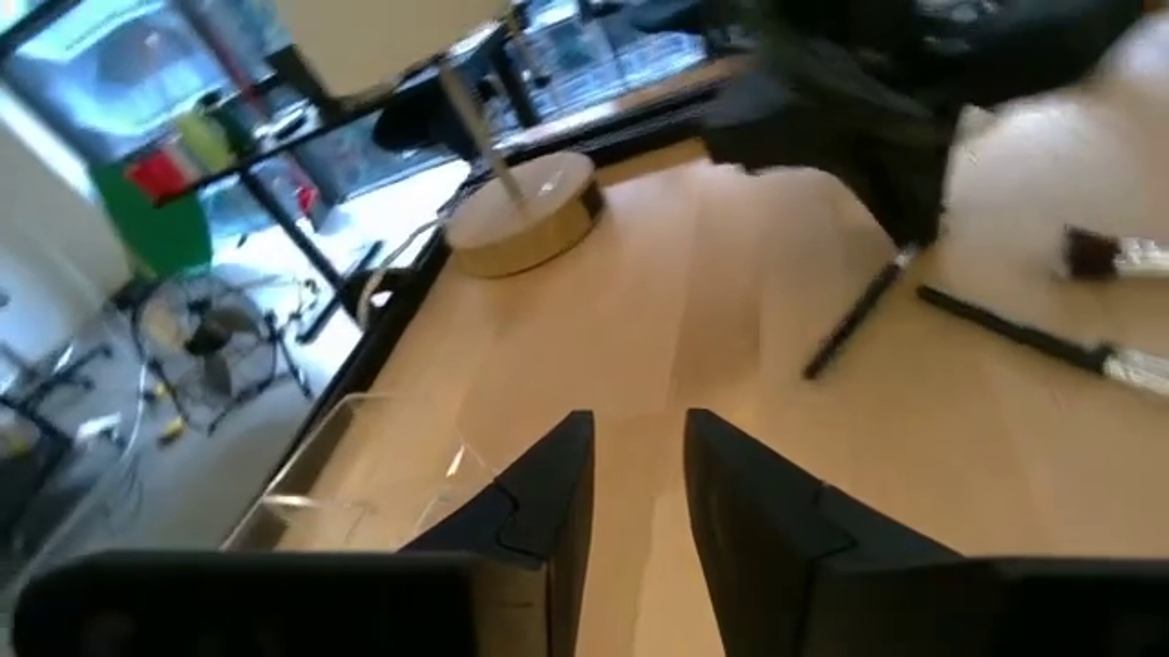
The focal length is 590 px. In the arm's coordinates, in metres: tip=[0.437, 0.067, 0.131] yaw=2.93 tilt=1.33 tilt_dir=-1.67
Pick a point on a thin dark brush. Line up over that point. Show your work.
Thin dark brush: at (1089, 247)
Where the gripper would land: below the picture
Error right in the picture ≈ 0.171 m
Error up in the picture ≈ 0.147 m
Picture right, in the arm's axes = (cos(yaw), sin(yaw)) = (cos(2.93), sin(2.93)) = (-0.978, 0.210)
Picture up, in the arm's axes = (-sin(yaw), cos(yaw)) = (-0.210, -0.978)
Move = error right × picture right + error up × picture up = 0.171 × (-0.978, 0.210) + 0.147 × (-0.210, -0.978) = (-0.198, -0.108) m
New position = tip + move = (0.437, 0.067) + (-0.198, -0.108) = (0.239, -0.041) m
Length of the move = √((-0.198)² + (-0.108)²) = 0.226 m
Lined up to begin with (within 0.02 m)? 0.226 ≥ 0.02, so no
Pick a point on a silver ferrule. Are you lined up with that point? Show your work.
Silver ferrule: at (1135, 367)
Where the gripper would land: below the picture
Error right in the picture ≈ 0.151 m
Error up in the picture ≈ 0.089 m
Picture right, in the arm's axes = (cos(yaw), sin(yaw)) = (cos(2.93), sin(2.93)) = (-0.978, 0.210)
Picture up, in the arm's axes = (-sin(yaw), cos(yaw)) = (-0.210, -0.978)
Move = error right × picture right + error up × picture up = 0.151 × (-0.978, 0.210) + 0.089 × (-0.210, -0.978) = (-0.166, -0.055) m
New position = tip + move = (0.437, 0.067) + (-0.166, -0.055) = (0.271, 0.012) m
Length of the move = √((-0.166)² + (-0.055)²) = 0.175 m
Lined up (within 0.02 m)? 0.175 ≥ 0.02, so no
